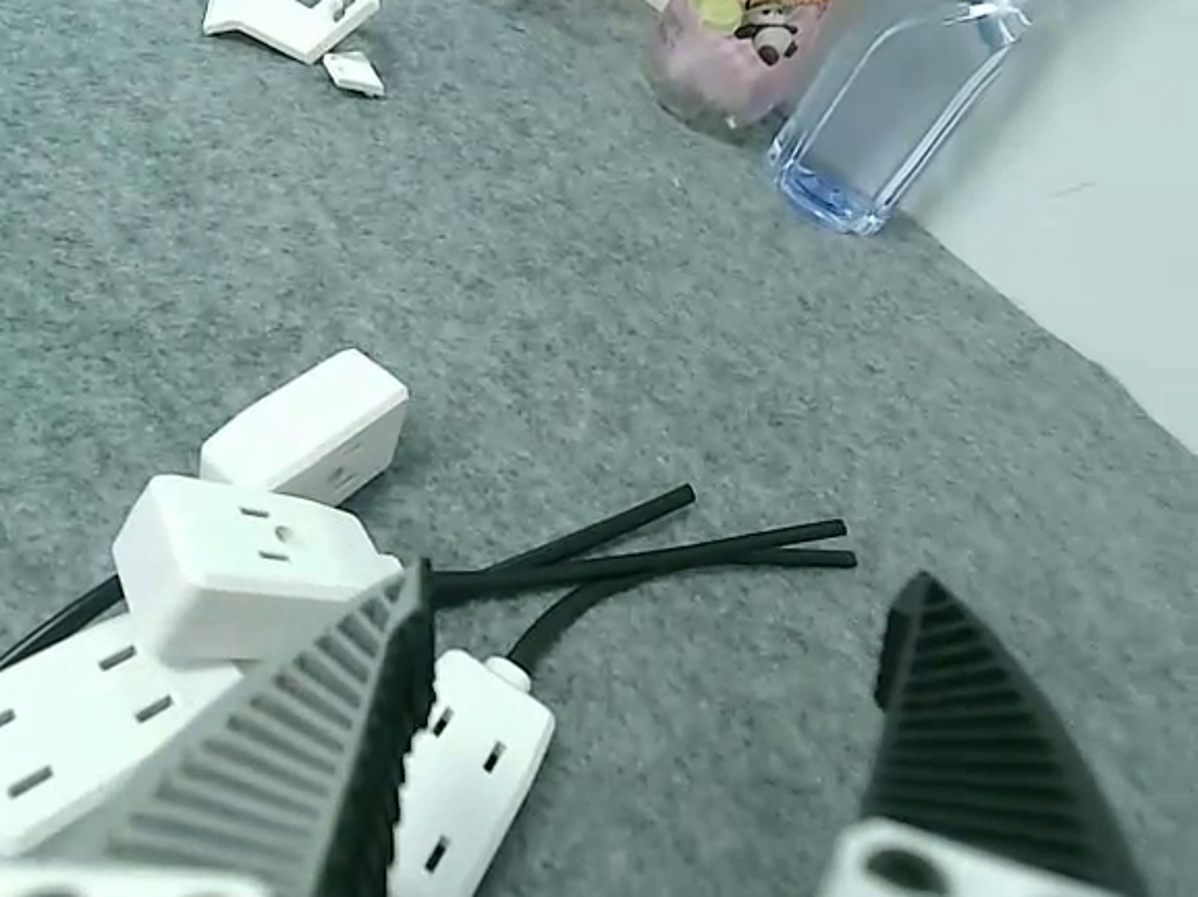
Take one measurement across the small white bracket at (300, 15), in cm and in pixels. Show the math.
True span ≈ 5.1 cm
Edges: (202, 28), (379, 6)
Apparent span = √((379 − 202)² + (28 − 6)²) = 178 px
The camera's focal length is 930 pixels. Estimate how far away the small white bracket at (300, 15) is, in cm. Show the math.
Distance = focal length × true span ÷ apparent span = 930 × 5.1 ÷ 178 = 26.6 cm
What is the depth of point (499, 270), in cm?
25.8
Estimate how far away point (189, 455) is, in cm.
19.2
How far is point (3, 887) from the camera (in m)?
0.07
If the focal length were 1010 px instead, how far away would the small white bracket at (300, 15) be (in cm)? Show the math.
Distance = focal length × true span ÷ apparent span = 1010 × 5.1 ÷ 178 = 28.9 cm
